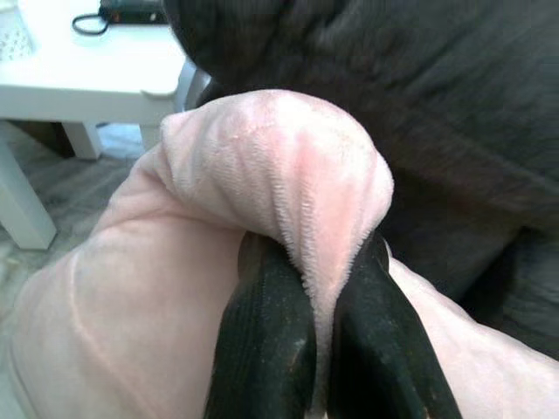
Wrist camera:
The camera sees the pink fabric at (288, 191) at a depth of 6.3 cm.
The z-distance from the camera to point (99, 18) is 57.8 cm.
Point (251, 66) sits 13.6 cm from the camera.
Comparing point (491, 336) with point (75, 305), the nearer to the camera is point (75, 305).
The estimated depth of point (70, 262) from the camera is 12.3 cm.
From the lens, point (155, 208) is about 12.0 cm away.
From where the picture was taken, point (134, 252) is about 11.8 cm away.
